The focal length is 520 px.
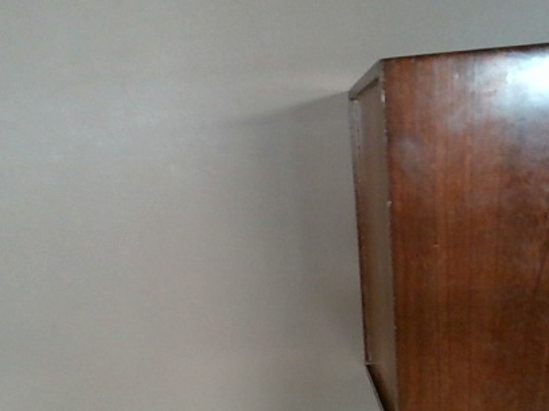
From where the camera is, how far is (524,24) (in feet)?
2.019

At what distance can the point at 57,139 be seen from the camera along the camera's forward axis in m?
0.640

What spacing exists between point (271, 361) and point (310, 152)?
0.270 metres

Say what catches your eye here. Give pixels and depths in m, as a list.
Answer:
- box (528,245): 0.425 m

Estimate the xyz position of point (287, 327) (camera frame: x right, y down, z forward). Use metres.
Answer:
(0.016, 0.155, 0.654)

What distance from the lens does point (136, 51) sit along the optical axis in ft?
2.060

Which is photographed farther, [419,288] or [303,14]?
[303,14]

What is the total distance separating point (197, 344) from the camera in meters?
0.659

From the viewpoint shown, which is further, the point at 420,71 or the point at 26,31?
the point at 26,31

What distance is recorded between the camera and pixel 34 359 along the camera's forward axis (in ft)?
2.186

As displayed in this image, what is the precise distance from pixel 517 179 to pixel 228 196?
1.093 feet

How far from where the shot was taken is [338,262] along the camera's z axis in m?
0.645

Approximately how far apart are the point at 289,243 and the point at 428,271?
0.240m

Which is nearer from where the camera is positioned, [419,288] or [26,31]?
[419,288]

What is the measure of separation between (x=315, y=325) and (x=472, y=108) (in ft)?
1.129

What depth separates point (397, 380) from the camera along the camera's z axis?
44.1 cm

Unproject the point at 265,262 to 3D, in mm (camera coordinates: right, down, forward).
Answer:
(-11, 72, 647)

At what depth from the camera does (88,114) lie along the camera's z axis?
636 mm
